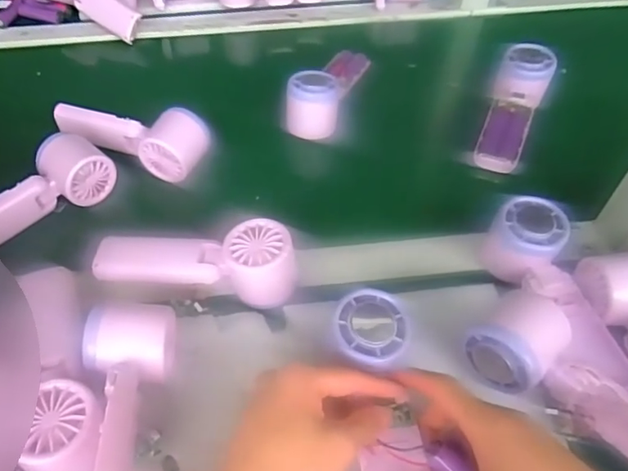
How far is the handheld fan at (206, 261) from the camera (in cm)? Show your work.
Edge pixels: (91, 263), (296, 263)
Actual size ≈ 16.8 cm
Size in pixels = 296 - 91 = 205 px
Focal length ≈ 520 px
Distance = focal length · actual size / size in pixels = 520 · 16.8 / 205 = 42.6 cm
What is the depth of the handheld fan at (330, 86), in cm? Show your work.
Edge pixels: (346, 50), (299, 137)
Actual size ≈ 11.4 cm
Size in pixels = √((346 - 299)² + (137 - 50)²) = 99 px
Distance = focal length · actual size / size in pixels = 520 · 11.4 / 99 = 59.9 cm
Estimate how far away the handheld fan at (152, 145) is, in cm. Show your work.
Edge pixels: (57, 103), (193, 168)
Actual size ≈ 15.6 cm
Size in pixels = √((193 - 57)² + (168 - 103)²) = 151 px
Distance = focal length · actual size / size in pixels = 520 · 15.6 / 151 = 53.7 cm
